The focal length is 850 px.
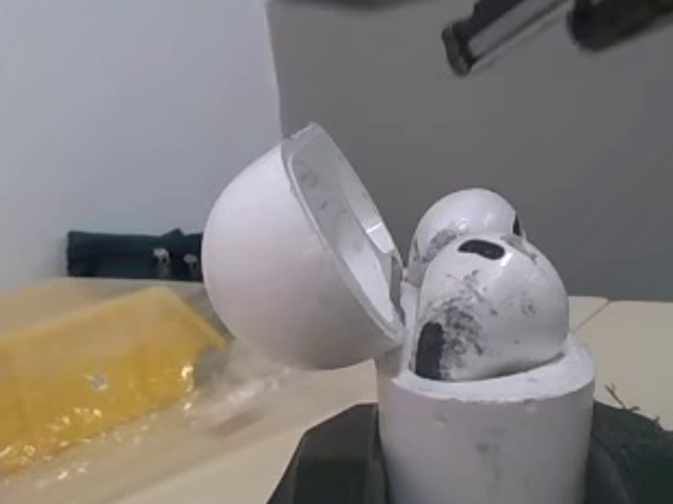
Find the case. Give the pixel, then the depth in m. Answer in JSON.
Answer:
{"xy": [487, 479], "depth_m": 0.071}

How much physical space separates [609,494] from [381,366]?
0.024 m

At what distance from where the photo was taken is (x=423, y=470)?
0.073m

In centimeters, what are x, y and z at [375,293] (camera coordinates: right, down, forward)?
(0.4, 0.4, 7.6)

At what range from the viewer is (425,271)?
79 millimetres

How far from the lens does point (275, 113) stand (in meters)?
0.952

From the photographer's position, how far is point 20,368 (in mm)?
489

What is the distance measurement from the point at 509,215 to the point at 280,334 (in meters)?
0.027

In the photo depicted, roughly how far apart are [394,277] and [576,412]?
2.1cm

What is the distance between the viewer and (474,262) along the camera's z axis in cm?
7.6

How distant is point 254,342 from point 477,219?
0.081 ft

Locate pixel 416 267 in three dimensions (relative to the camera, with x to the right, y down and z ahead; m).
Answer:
(0.008, 0.002, 0.081)

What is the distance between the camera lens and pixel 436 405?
71 mm

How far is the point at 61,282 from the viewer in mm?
611

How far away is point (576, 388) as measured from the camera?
0.238ft
